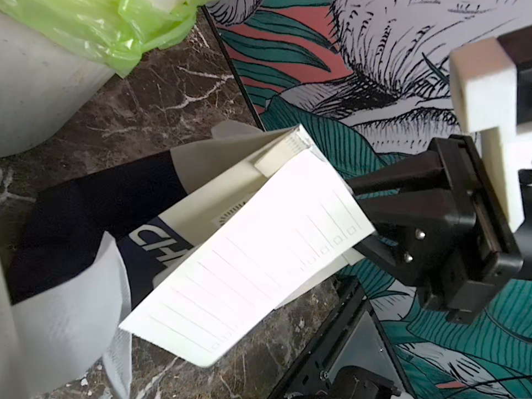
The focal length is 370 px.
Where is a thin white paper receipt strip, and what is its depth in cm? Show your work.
Pixel: (300, 222)
Edge pixels: (152, 342), (344, 184)
Size in the image = √((344 - 152)² + (342 - 184)²) = 249 px
Actual size ≈ 11.9 cm
Depth = focal length · actual size / size in the image = 370 · 11.9 / 249 = 17.7 cm
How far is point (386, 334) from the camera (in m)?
0.740
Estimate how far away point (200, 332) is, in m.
0.192
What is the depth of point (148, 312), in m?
0.173
